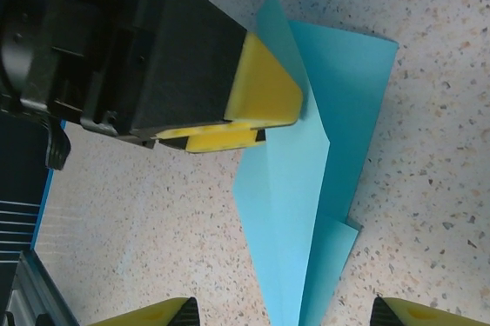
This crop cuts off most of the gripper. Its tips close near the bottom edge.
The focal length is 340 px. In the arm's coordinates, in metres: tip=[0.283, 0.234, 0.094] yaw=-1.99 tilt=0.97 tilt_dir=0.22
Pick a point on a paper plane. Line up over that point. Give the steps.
Paper plane: at (296, 202)
Going straight down, the gripper lands at: (406, 300)
Gap right in the picture ≈ -0.037 m
Gap up in the picture ≈ 0.046 m
Picture right, in the arm's axes = (cos(yaw), sin(yaw)) = (cos(-1.99), sin(-1.99)) = (-0.407, -0.913)
Picture up, in the arm's axes = (-sin(yaw), cos(yaw)) = (0.913, -0.407)
Move = gap right · picture right + gap up · picture up = -0.037 · (-0.407, -0.913) + 0.046 · (0.913, -0.407) = (0.057, 0.015) m
New position = tip + move = (0.283, 0.234) + (0.057, 0.015) = (0.340, 0.249) m
Length of the move = √(0.057² + 0.015²) = 0.059 m
Lined up to begin with (within 0.02 m)? 0.059 ≥ 0.02, so no
